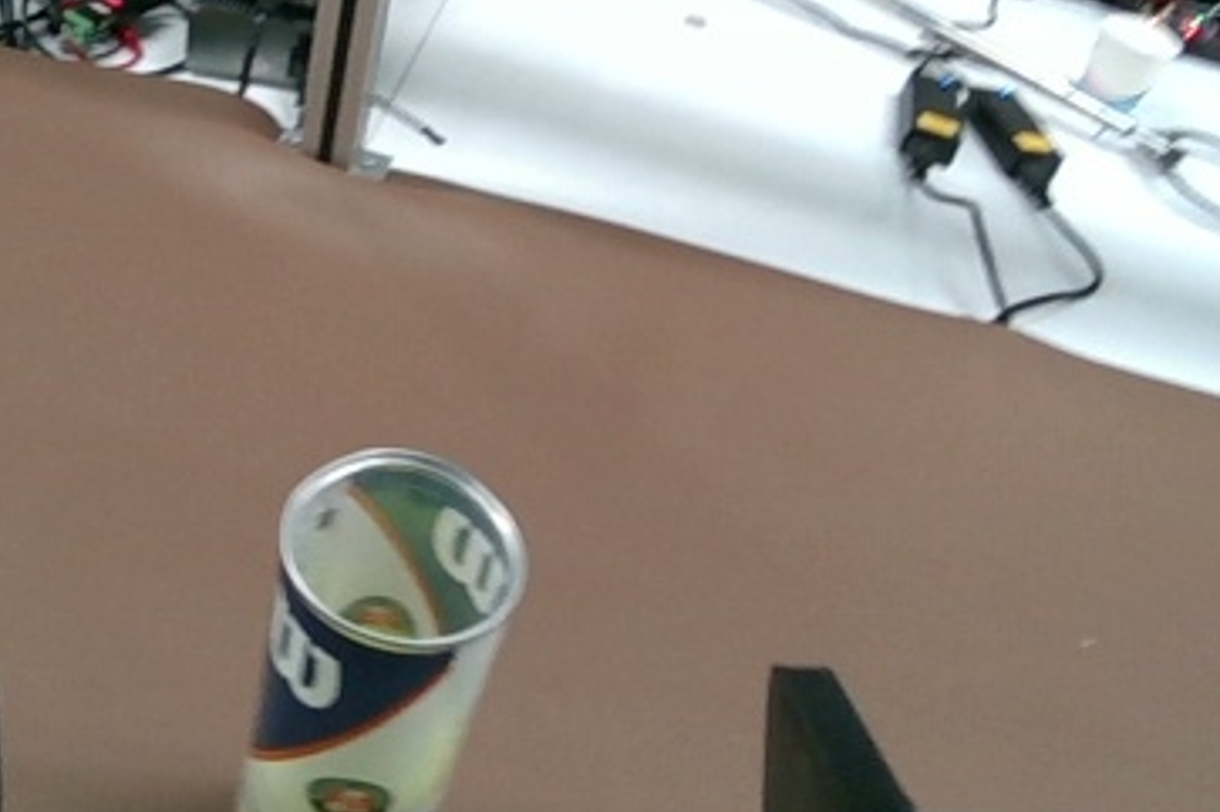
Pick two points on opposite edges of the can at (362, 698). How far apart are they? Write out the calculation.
Physical size ≈ 6.6 cm
Edge pixels: (265, 683), (469, 715)
Size in the image = √((469 − 265)² + (715 − 683)²) = 206 px
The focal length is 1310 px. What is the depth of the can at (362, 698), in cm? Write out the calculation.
Depth = focal length × physical size ÷ size in the image = 1310 × 6.6 ÷ 206 = 42.0 cm
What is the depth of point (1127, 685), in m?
0.688
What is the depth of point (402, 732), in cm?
40.9
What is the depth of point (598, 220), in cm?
92.0
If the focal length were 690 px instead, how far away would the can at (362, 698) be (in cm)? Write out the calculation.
Depth = focal length × physical size ÷ size in the image = 690 × 6.6 ÷ 206 = 22.1 cm
